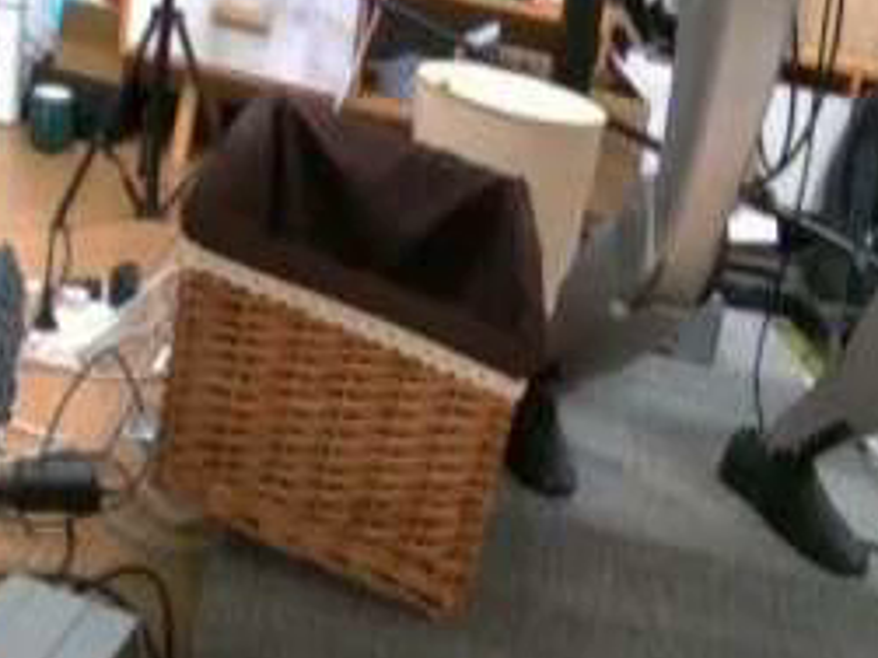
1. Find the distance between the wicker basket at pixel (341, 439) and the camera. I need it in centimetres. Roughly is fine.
97 cm
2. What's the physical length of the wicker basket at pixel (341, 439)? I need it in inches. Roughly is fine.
11 in
